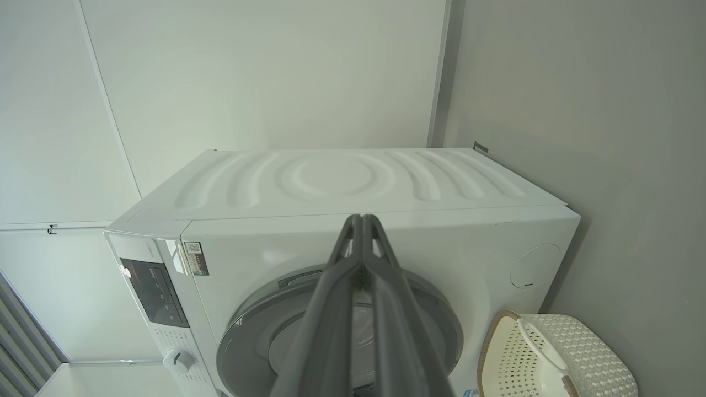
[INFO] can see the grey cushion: No
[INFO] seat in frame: No
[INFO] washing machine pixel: column 342, row 182
